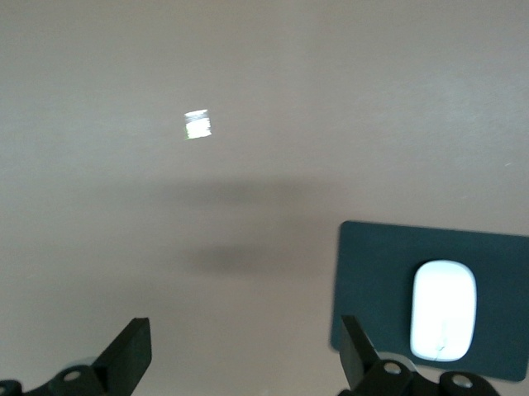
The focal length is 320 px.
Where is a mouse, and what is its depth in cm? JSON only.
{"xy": [445, 310], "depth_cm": 33.8}
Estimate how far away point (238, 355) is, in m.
0.417
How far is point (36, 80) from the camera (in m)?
0.408
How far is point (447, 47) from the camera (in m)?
0.304
